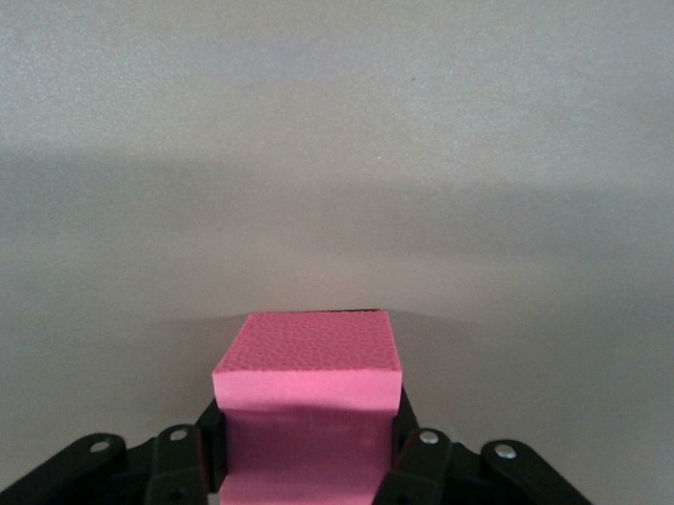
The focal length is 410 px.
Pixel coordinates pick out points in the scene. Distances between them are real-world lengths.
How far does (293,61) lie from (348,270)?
8.4cm

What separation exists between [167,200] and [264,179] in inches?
1.52

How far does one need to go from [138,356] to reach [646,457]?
0.856 ft

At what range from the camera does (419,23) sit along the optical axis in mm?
150

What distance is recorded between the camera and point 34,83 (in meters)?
0.14

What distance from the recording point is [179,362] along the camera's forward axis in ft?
0.58

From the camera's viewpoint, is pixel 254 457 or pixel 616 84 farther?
pixel 616 84

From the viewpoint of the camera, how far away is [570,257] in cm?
18.1

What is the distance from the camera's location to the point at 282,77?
5.93 inches

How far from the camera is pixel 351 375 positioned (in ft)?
0.41

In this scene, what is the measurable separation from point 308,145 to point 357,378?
8.9cm

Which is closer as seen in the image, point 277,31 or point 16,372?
point 277,31

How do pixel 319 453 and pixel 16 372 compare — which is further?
pixel 16 372

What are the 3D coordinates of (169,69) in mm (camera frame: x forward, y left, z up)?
(146, 62, 68)

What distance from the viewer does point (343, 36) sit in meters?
0.15

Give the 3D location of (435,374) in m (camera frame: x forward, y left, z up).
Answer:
(0.190, -0.044, -0.055)

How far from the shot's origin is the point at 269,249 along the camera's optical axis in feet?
0.55

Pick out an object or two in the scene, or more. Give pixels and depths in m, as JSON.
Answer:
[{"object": "red block", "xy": [308, 405], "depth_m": 0.125}]
